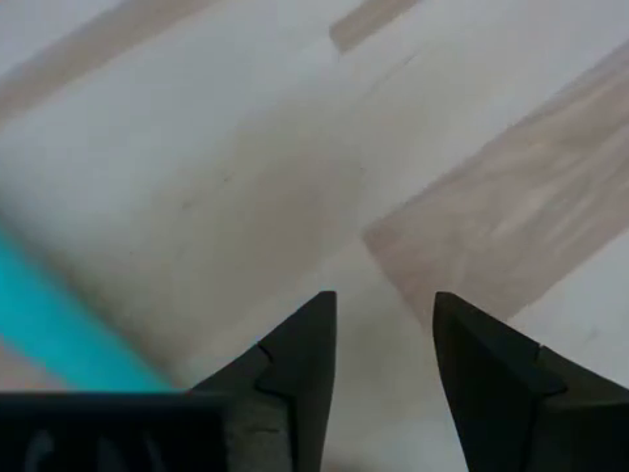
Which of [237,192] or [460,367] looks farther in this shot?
[237,192]

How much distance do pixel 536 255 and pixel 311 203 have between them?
0.069 m

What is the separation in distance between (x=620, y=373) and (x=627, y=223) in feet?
0.153

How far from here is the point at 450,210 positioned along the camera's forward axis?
12.1cm

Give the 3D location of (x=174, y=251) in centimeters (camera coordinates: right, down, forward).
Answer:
(-3.7, 0.4, 11.6)

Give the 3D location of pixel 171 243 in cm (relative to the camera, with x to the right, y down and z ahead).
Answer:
(-3.8, 0.2, 11.6)

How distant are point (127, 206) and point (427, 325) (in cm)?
8.9

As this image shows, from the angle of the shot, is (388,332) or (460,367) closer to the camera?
(460,367)

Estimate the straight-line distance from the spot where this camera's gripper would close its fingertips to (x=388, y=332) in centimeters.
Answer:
1.4

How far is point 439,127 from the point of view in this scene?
12.0cm

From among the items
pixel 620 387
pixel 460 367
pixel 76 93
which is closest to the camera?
pixel 620 387

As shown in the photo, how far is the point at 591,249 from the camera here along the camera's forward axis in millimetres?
123

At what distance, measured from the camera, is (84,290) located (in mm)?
113

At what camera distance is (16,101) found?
11.4cm

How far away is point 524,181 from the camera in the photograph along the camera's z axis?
0.122 m

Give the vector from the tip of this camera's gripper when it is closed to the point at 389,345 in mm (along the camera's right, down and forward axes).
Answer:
(3, 12, 12)

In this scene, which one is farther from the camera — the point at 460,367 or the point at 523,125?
the point at 523,125

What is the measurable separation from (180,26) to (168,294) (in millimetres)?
72

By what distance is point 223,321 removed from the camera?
0.117 metres

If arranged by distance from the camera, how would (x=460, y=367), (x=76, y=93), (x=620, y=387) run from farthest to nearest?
(x=76, y=93)
(x=460, y=367)
(x=620, y=387)

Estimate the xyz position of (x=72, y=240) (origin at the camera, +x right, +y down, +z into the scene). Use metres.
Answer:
(-0.063, 0.001, 0.114)

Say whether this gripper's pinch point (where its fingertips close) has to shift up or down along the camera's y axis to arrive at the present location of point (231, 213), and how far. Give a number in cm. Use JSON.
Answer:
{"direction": "up", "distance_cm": 2.6}

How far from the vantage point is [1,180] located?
0.112 m

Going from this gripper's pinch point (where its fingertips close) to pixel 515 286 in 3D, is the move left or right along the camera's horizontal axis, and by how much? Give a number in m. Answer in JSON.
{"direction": "right", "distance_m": 0.042}

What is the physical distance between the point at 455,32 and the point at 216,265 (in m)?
0.095

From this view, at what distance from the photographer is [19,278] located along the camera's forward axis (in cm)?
10.4

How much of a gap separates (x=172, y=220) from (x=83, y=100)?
0.039 m
